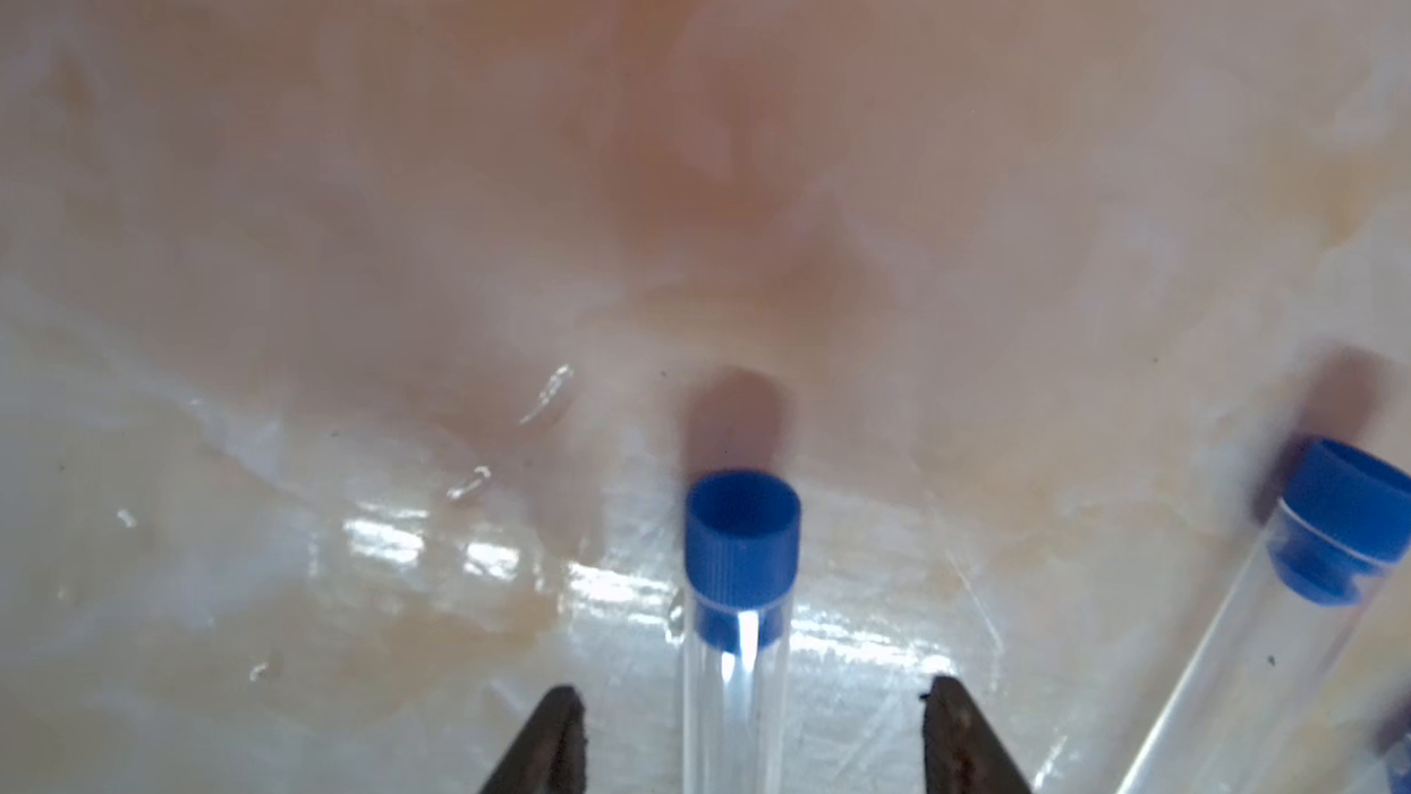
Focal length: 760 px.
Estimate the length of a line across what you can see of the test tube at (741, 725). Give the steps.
Physical size ≈ 1.6 cm
Edge pixels: (683, 724), (783, 726)
Apparent size = √((783 − 683)² + (726 − 724)²) = 100 px
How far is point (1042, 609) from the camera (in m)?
0.122
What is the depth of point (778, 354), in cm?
10.2
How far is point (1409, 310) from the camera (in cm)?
11.1
